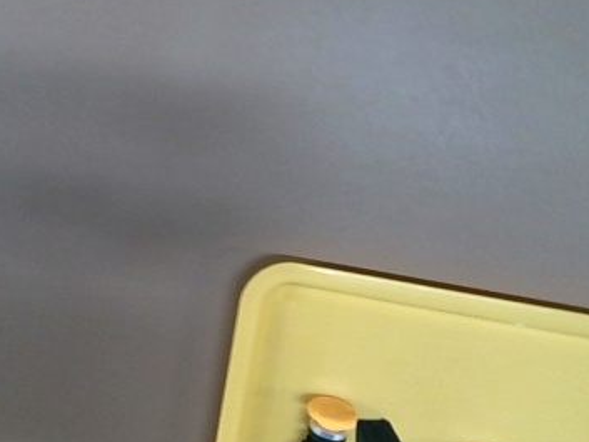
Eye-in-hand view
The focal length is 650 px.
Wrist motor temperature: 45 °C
Operator: camera to point x=402, y=167 distance pls
Robot: Roughly 47.7 centimeters from the viewpoint.
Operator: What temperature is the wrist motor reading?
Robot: 45 °C
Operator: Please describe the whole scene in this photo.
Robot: A yellow tray with rounded corners and a raised rim lies on a plain grey surface. At the bottom edge of the view there is an object with a round orange top, next to something black that may be part of the gripper. The rest of the grey surface is empty, with some soft shadows on the left.
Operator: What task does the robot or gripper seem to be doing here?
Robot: It seems to be picking up or placing a small object with an orange top at the tray.
Operator: Along the viewing direction, how far away is the yellow tray at x=573, y=379?
Robot: 51.1 centimeters from the camera.
